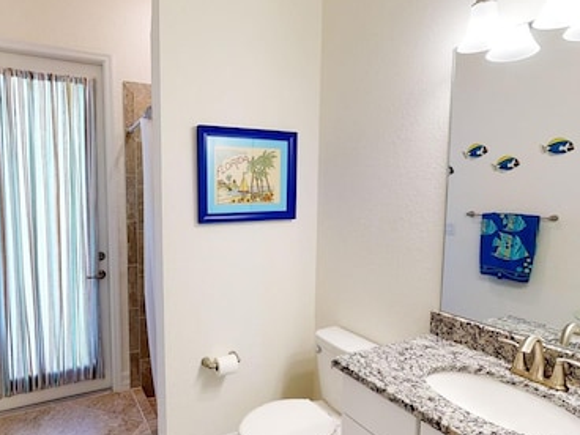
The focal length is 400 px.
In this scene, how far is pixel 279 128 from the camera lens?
6.92 ft

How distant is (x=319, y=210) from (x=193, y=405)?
4.01ft

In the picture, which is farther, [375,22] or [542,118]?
[375,22]

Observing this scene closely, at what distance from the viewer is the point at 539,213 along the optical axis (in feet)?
4.80

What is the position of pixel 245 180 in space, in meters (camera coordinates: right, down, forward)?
(-0.24, -0.18, 2.00)

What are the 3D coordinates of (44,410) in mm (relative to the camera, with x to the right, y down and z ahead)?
(-1581, 1244, 2322)

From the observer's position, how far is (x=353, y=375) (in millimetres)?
1341

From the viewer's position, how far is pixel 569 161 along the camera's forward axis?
138 centimetres

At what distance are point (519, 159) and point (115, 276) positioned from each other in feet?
7.40

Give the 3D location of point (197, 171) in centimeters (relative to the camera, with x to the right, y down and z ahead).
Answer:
(-45, -22, 184)

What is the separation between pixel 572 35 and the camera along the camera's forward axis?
4.39ft

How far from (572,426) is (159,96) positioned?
1.80 m

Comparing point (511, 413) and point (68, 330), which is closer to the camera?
point (511, 413)

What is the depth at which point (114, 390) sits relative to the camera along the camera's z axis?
259cm

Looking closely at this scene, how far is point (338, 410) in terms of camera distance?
6.27 feet

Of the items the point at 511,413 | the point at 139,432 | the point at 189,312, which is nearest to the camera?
the point at 511,413

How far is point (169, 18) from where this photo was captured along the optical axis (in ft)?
5.62

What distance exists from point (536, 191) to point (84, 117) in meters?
2.34

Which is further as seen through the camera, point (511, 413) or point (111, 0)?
point (111, 0)

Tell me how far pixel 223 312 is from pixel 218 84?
1.12m

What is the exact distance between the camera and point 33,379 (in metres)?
2.32

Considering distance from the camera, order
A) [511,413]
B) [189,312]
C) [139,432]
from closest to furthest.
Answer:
[511,413], [189,312], [139,432]

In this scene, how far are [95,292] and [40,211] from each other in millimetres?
630
